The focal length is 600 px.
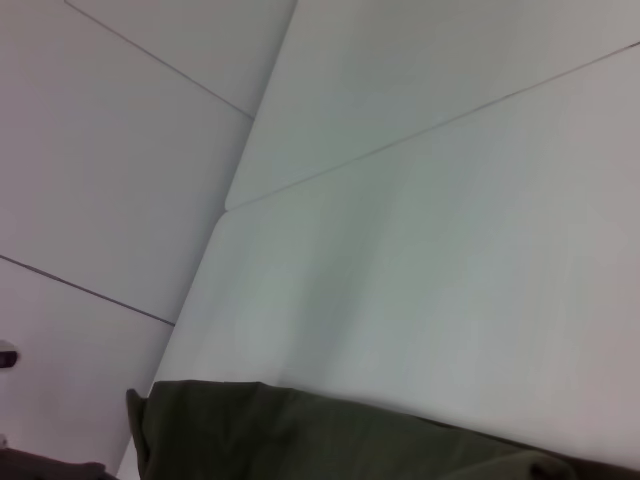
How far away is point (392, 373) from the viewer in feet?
1.574

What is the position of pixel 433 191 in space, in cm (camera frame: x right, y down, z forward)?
(9.7, -4.6, 54.9)

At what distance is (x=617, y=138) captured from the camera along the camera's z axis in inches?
16.14

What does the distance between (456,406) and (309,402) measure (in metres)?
0.153

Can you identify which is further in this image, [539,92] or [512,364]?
[539,92]

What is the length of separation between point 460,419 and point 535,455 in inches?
3.30

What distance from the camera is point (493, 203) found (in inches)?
18.79

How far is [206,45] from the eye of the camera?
3.528 ft

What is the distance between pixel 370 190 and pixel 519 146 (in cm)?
19.2

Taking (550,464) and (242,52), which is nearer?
(550,464)

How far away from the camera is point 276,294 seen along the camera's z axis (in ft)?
2.356

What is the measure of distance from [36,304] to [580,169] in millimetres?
761

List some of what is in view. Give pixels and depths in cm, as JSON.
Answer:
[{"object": "shirt", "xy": [329, 440], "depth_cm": 48.6}, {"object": "tabletop", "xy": [421, 131], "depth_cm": 61.2}]

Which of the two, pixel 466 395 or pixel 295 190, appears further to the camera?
pixel 295 190

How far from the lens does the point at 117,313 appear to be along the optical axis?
0.942 m

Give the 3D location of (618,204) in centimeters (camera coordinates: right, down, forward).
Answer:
(18.3, -2.4, 38.2)

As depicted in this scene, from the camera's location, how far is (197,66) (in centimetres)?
106.1

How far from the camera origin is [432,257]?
0.506 metres
